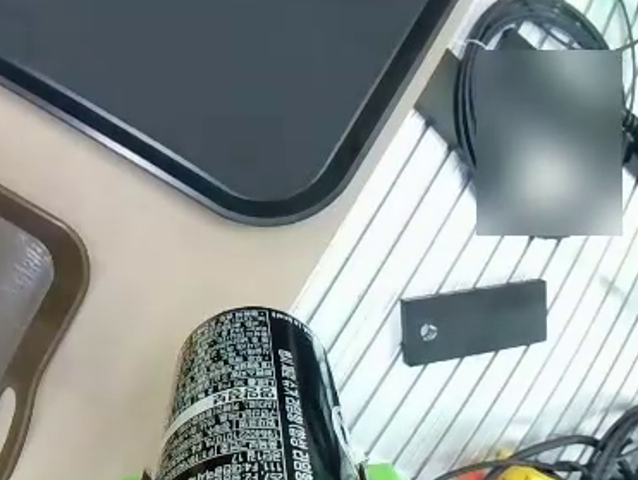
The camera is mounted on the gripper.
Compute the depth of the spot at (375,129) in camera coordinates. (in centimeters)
around 38.3 centimeters
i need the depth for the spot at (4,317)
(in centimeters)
around 32.7 centimeters
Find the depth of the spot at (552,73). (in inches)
around 23.6 inches
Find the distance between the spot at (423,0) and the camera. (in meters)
around 0.393 meters
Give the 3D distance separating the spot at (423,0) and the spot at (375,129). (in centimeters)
around 9.9 centimeters
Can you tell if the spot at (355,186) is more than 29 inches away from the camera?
no
